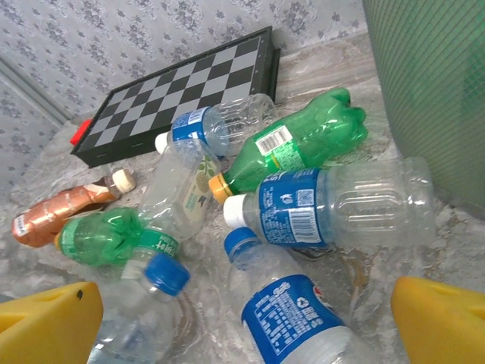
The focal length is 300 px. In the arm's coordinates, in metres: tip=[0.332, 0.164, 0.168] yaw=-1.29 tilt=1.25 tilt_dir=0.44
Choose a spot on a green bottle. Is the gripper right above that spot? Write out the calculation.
Green bottle: pixel (303, 144)
Spot straight below the gripper: (323, 360)
Offset right in the picture ~ 0.015 m (as if seen from straight overhead; perspective puts the point's pixel left of the landing spot)
Offset up in the picture ~ 0.165 m
Picture right, in the arm's axes = (cos(yaw), sin(yaw)) = (cos(-1.29), sin(-1.29)) = (0.277, -0.961)
Picture up, in the arm's axes = (-sin(yaw), cos(yaw)) = (0.961, 0.277)
Move = offset right * picture right + offset up * picture up = 0.015 * (0.277, -0.961) + 0.165 * (0.961, 0.277) = (0.163, 0.031) m
Goal = tip + move = (0.332, 0.164) + (0.163, 0.031) = (0.495, 0.195) m
Length of the move = sqrt(0.163**2 + 0.031**2) = 0.166 m
Lined up (within 0.02 m)? 0.166 >= 0.02, so no
